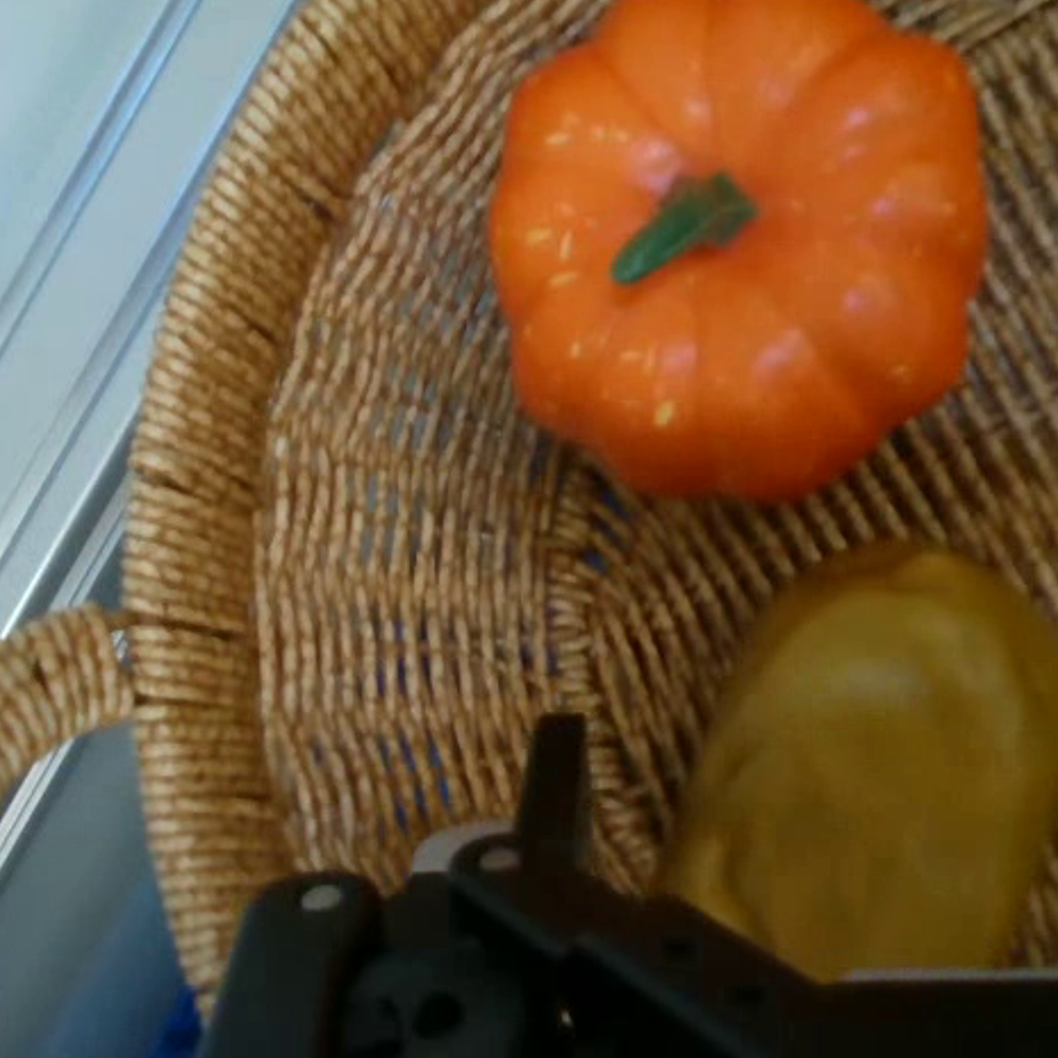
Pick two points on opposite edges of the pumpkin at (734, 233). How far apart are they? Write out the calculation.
True size: about 7.4 cm
Opposite edges: (490, 233), (984, 233)
Apparent size = 984 - 490 = 494 px
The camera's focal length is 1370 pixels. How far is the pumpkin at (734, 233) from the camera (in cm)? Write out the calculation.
Depth = focal length * true size / apparent size = 1370 * 7.4 / 494 = 20.5 cm
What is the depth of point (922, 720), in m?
0.18
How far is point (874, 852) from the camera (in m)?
0.18
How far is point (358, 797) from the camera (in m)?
0.23
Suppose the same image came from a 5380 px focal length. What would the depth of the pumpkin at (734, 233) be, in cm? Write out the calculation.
Depth = focal length * true size / apparent size = 5380 * 7.4 / 494 = 80.6 cm
